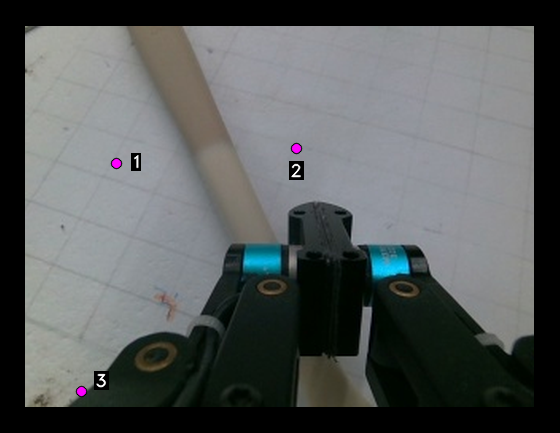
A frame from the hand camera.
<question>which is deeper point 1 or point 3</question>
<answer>Point 1</answer>
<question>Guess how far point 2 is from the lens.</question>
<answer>147 millimetres</answer>
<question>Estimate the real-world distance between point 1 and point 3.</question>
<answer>87 millimetres</answer>
